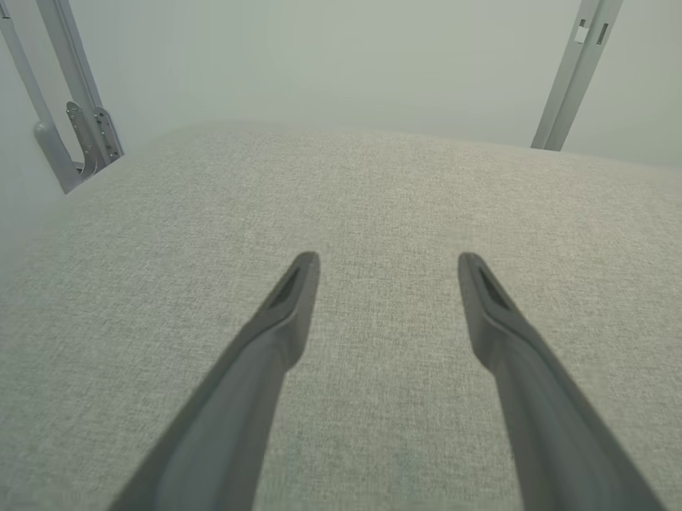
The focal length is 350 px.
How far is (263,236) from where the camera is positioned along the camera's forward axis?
246 millimetres

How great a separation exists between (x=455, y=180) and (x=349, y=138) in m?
0.129

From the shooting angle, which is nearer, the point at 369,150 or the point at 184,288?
the point at 184,288

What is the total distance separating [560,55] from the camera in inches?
22.53

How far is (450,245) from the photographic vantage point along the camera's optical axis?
24.0 centimetres

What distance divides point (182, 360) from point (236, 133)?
0.269 meters

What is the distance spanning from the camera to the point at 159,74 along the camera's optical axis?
684mm

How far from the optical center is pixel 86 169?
0.758 meters

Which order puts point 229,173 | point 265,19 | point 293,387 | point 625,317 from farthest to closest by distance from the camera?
point 265,19, point 229,173, point 625,317, point 293,387

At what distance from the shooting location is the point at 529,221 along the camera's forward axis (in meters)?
0.263

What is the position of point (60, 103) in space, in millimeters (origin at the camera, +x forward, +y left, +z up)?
(682, 527, 286)

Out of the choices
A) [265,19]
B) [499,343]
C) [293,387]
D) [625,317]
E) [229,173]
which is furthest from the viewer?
[265,19]

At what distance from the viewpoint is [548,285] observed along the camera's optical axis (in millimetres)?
213

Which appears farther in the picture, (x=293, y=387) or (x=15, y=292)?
(x=15, y=292)

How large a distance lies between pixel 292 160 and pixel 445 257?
177 millimetres

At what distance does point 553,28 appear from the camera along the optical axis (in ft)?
1.789

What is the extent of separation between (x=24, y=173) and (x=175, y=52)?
33.7 centimetres

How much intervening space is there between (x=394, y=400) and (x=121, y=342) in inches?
5.55

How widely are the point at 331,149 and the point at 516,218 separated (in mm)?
188

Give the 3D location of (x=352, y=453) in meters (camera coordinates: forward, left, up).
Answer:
(0.151, -0.005, -0.085)

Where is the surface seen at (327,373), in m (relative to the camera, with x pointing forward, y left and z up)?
(0.175, 0.006, -0.058)

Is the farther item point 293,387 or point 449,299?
point 449,299

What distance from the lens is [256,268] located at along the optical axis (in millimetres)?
225
